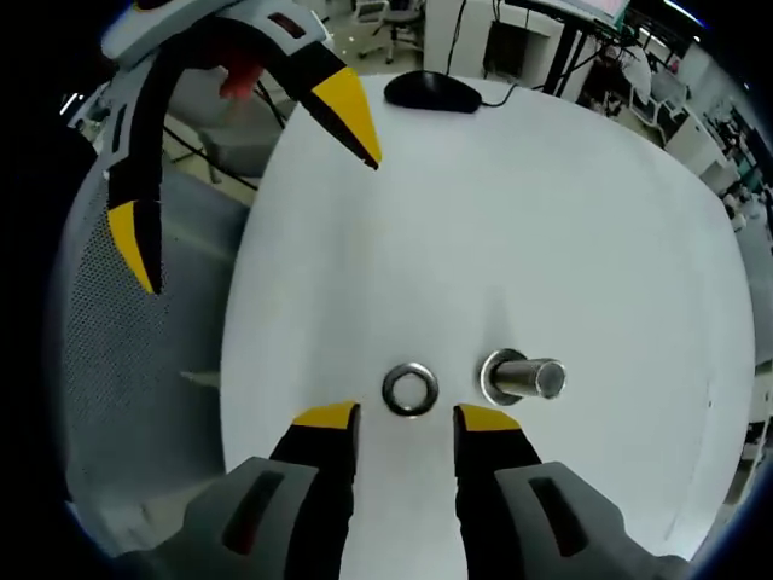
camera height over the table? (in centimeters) 16.8 cm
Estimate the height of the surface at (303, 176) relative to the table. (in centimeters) 0.0 cm
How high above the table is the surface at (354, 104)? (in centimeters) 10.8 cm
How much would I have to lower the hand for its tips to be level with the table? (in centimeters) 3.0 cm
